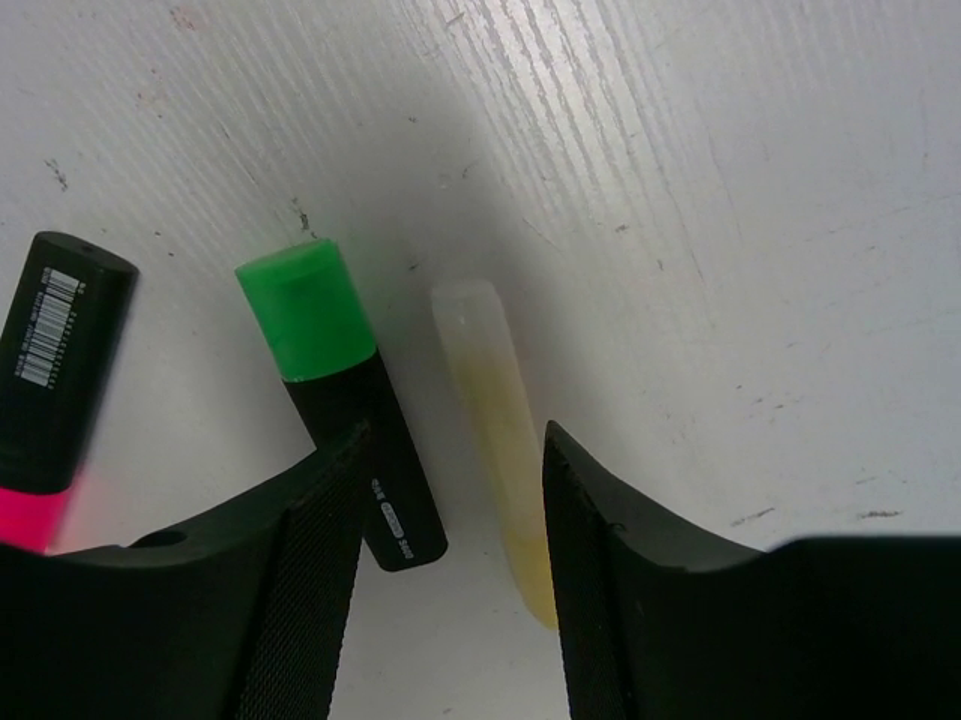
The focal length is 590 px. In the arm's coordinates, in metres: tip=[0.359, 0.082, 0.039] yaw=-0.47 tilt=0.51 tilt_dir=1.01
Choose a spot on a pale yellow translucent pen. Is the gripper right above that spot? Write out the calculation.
Pale yellow translucent pen: pixel (499, 449)
Where the gripper would land: (455, 391)
Gap right in the image ~ 0.013 m
Gap up in the image ~ -0.017 m
Image right, in the arm's axes = (cos(yaw), sin(yaw)) = (cos(-0.47), sin(-0.47)) = (0.892, -0.453)
Image up, in the arm's axes = (-sin(yaw), cos(yaw)) = (0.453, 0.892)
Move = gap right * image right + gap up * image up = 0.013 * (0.892, -0.453) + (-0.017) * (0.453, 0.892) = (0.004, -0.021) m
New position = tip + move = (0.359, 0.082) + (0.004, -0.021) = (0.363, 0.061) m
Distance to move = sqrt(0.004**2 + (-0.021)**2) = 0.021 m
Lined up (within 0.02 m)? 0.021 >= 0.02, so no
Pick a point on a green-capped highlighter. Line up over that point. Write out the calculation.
Green-capped highlighter: pixel (341, 402)
Where the gripper would land: (455, 391)
Gap right in the image ~ -0.031 m
Gap up in the image ~ 0.002 m
Image right, in the arm's axes = (cos(yaw), sin(yaw)) = (cos(-0.47), sin(-0.47)) = (0.892, -0.453)
Image up, in the arm's axes = (-sin(yaw), cos(yaw)) = (0.453, 0.892)
Move = gap right * image right + gap up * image up = -0.031 * (0.892, -0.453) + 0.002 * (0.453, 0.892) = (-0.027, 0.016) m
New position = tip + move = (0.359, 0.082) + (-0.027, 0.016) = (0.332, 0.098) m
Distance to move = sqrt((-0.027)**2 + 0.016**2) = 0.031 m
Lined up already (within 0.02 m)? 0.031 >= 0.02, so no
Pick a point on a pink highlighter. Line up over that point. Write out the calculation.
Pink highlighter: pixel (44, 405)
Where the gripper would land: (455, 391)
Gap right in the image ~ -0.112 m
Gap up in the image ~ 0.002 m
Image right, in the arm's axes = (cos(yaw), sin(yaw)) = (cos(-0.47), sin(-0.47)) = (0.892, -0.453)
Image up, in the arm's axes = (-sin(yaw), cos(yaw)) = (0.453, 0.892)
Move = gap right * image right + gap up * image up = -0.112 * (0.892, -0.453) + 0.002 * (0.453, 0.892) = (-0.099, 0.053) m
New position = tip + move = (0.359, 0.082) + (-0.099, 0.053) = (0.260, 0.135) m
Distance to move = sqrt((-0.099)**2 + 0.053**2) = 0.112 m
Lined up already (within 0.02 m)? 0.112 >= 0.02, so no
